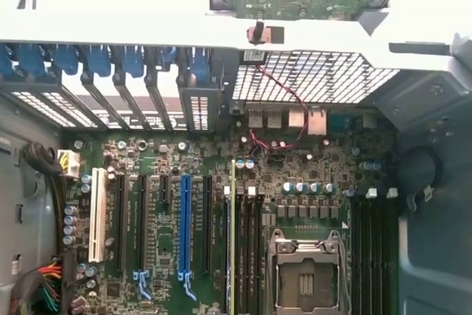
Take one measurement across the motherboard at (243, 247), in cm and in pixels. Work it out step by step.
Actual size ≈ 31.0 cm
Opposite edges: (74, 251), (396, 245)
Apparent size = √((396 - 74)² + (251 - 245)²) = 322 px
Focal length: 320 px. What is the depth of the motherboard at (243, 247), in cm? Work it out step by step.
Distance = focal length · actual size / apparent size = 320 · 31.0 / 322 = 30.8 cm
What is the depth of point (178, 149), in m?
0.313
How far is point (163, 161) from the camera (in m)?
0.311
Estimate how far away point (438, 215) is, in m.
0.265
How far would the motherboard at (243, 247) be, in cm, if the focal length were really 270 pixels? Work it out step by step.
Distance = focal length · actual size / apparent size = 270 · 31.0 / 322 = 26.0 cm
